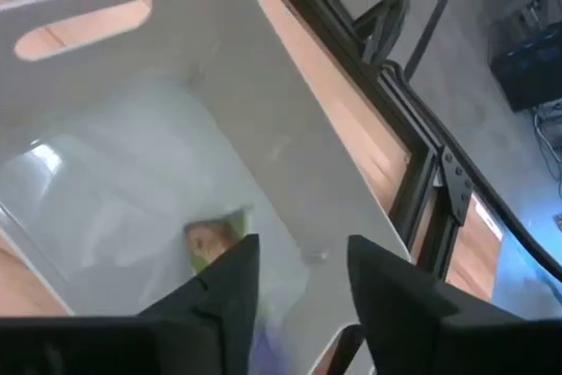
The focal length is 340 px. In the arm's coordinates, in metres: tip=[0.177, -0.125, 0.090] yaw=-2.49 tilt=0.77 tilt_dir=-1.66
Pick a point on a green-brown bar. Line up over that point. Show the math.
Green-brown bar: pixel (211, 239)
Spot straight below the gripper: (188, 249)
Gap right in the image ~ 0.015 m
Gap up in the image ~ 0.006 m
Image right, in the arm's axes = (cos(yaw), sin(yaw)) = (cos(-2.49), sin(-2.49)) = (-0.795, -0.606)
Image up, in the arm's axes = (-sin(yaw), cos(yaw)) = (0.606, -0.795)
Move = gap right * image right + gap up * image up = 0.015 * (-0.795, -0.606) + 0.006 * (0.606, -0.795) = (-0.008, -0.014) m
New position = tip + move = (0.177, -0.125) + (-0.008, -0.014) = (0.169, -0.139) m
Distance to move = sqrt((-0.008)**2 + (-0.014)**2) = 0.016 m
Lined up to begin with (within 0.02 m)? 0.016 < 0.02, so yes
